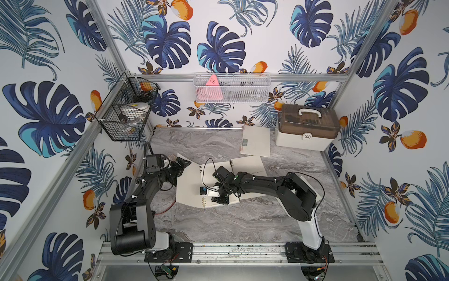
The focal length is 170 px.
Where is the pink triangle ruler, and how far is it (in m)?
(212, 91), 0.887 m
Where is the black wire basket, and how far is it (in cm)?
(124, 114), 83.0 cm
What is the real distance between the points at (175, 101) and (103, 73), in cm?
39.2
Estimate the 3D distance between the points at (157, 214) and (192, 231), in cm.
20.1
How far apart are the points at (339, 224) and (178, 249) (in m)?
0.76
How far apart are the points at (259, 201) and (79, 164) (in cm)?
78.4
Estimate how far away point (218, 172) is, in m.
0.75
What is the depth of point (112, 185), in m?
0.85
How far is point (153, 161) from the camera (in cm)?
71.5
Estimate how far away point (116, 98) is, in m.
0.82
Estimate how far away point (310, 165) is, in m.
1.05
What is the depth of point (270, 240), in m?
0.80
